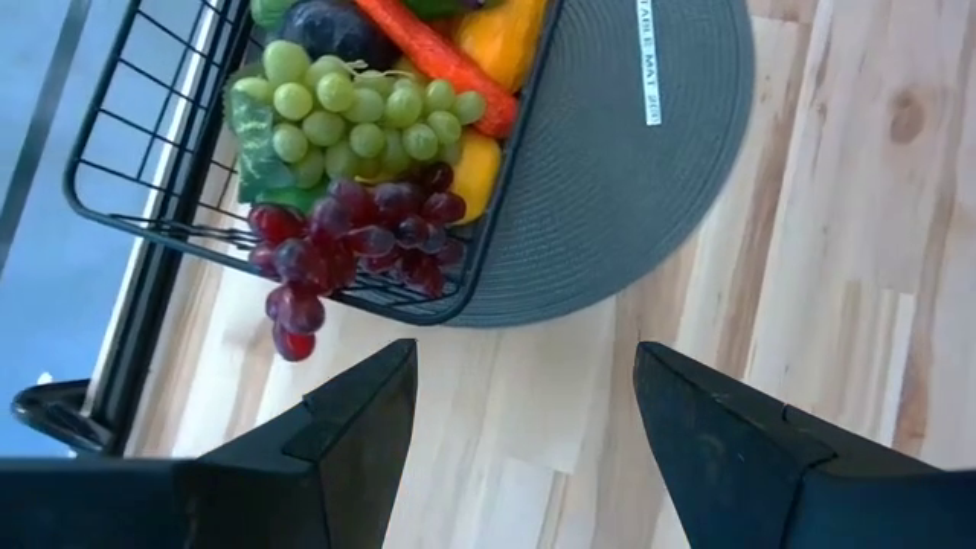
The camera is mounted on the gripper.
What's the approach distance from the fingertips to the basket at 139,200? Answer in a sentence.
The along-axis distance from the fingertips to the basket at 139,200 works out to 11.4 in.
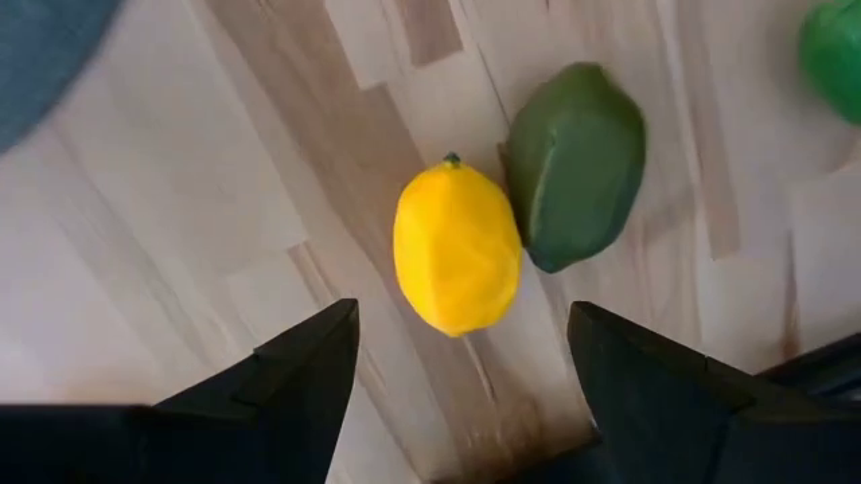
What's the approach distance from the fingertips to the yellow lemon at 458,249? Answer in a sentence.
The along-axis distance from the fingertips to the yellow lemon at 458,249 works out to 1.8 in.
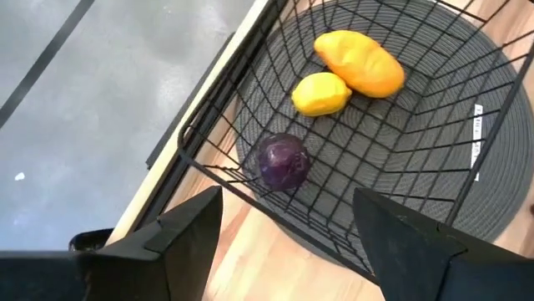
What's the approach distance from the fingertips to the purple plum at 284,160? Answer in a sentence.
The along-axis distance from the fingertips to the purple plum at 284,160 works out to 6.7 in.
